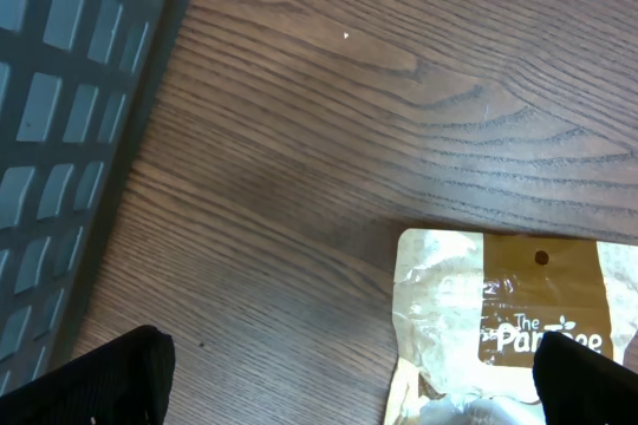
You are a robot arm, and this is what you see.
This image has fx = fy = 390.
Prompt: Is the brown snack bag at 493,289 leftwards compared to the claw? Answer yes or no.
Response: No.

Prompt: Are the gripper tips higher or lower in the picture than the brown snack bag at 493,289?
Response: Lower.

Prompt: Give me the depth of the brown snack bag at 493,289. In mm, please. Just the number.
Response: 190

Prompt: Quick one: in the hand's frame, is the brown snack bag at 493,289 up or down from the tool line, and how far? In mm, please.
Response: down 46

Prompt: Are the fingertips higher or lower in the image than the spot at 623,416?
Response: Higher.

